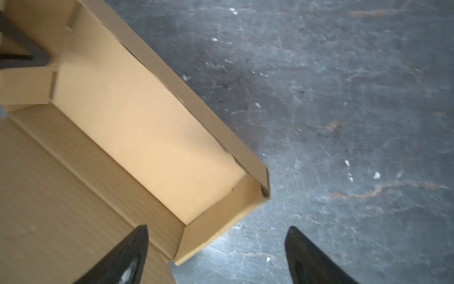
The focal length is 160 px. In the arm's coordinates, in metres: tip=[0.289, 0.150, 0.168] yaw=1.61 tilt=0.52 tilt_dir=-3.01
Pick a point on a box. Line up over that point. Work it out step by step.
Box: at (119, 153)
Spot straight below the gripper: (219, 189)
Offset right in the picture ≈ -0.141 m
Offset up in the picture ≈ 0.043 m
Picture right, in the arm's axes = (cos(yaw), sin(yaw)) = (cos(1.61), sin(1.61)) = (-0.039, 0.999)
Picture up, in the arm's axes = (-sin(yaw), cos(yaw)) = (-0.999, -0.039)
Move = offset right × picture right + offset up × picture up = -0.141 × (-0.039, 0.999) + 0.043 × (-0.999, -0.039) = (-0.037, -0.143) m
Target = tip + move = (0.289, 0.150) + (-0.037, -0.143) = (0.252, 0.007) m
Distance to move = √((-0.037)² + (-0.143)²) = 0.148 m
Lined up before the move (within 0.02 m)? 0.148 ≥ 0.02, so no
